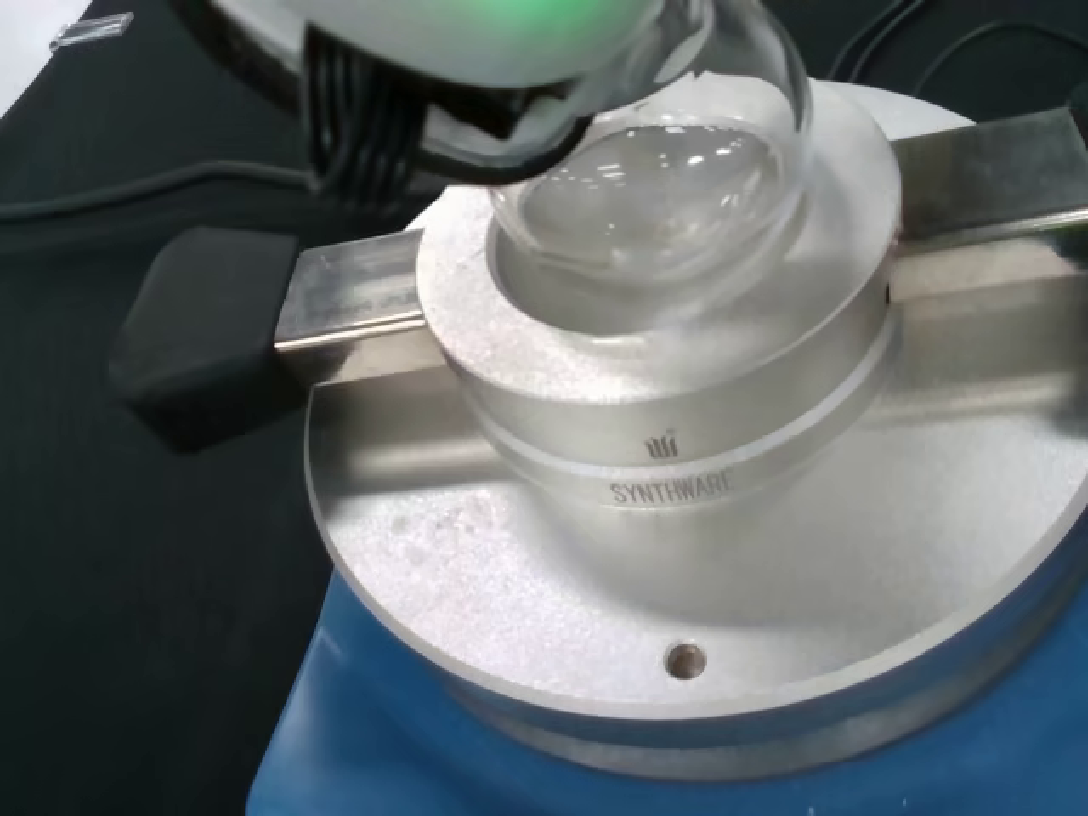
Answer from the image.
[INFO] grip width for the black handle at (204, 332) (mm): 28
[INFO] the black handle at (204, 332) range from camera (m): 0.183
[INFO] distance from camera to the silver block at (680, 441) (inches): 6.0
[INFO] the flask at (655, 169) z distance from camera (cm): 15.4
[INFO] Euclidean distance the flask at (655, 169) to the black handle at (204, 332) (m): 0.085
